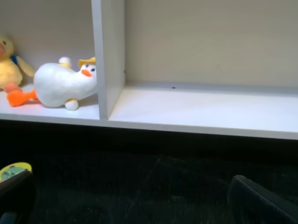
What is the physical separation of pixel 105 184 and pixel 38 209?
9.8 cm

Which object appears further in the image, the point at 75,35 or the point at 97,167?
the point at 75,35

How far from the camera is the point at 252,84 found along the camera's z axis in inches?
19.22

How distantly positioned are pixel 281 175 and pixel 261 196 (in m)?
0.34

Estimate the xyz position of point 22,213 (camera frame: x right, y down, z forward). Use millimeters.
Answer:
(-54, 43, 81)

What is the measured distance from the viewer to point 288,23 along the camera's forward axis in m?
0.43

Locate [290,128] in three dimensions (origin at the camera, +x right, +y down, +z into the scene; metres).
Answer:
(0.212, 0.025, 0.323)

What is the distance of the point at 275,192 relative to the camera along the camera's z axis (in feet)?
1.05

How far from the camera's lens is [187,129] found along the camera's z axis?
1.040 ft

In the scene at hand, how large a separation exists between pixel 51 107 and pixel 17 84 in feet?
0.48

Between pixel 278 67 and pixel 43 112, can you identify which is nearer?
pixel 43 112

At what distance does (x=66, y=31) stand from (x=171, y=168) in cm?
35.4

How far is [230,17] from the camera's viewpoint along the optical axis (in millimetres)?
427

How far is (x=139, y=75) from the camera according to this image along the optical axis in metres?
0.48

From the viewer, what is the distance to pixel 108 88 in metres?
0.31

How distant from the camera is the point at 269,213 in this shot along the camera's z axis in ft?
0.24

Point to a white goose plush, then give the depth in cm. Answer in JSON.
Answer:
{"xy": [62, 84], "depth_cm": 32.3}

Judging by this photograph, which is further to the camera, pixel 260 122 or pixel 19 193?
pixel 260 122
